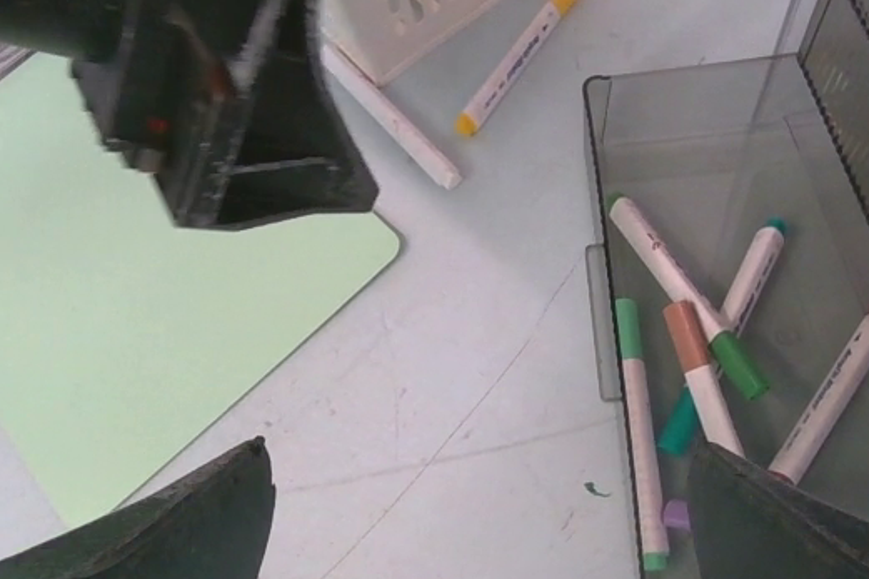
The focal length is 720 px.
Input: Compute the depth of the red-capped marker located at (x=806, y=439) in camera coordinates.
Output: 303 mm.
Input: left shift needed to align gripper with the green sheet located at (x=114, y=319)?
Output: Yes.
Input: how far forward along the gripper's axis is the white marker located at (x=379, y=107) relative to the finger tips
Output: 281 mm.
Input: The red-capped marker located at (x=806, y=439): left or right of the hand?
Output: Right.
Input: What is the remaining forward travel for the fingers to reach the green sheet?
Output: 184 mm.
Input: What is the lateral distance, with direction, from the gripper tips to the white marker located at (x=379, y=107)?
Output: Left by 56 mm.
